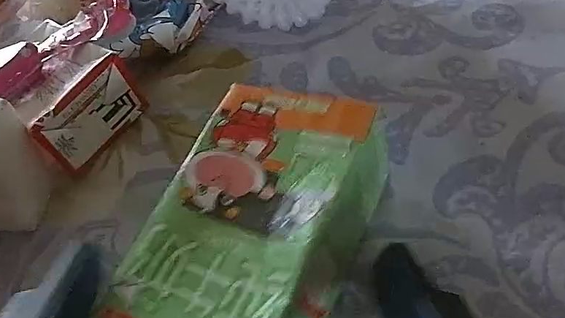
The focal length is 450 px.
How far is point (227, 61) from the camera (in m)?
0.184
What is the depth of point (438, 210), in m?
0.114
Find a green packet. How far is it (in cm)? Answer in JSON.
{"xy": [255, 233], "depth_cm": 9.3}
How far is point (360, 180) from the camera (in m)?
0.104
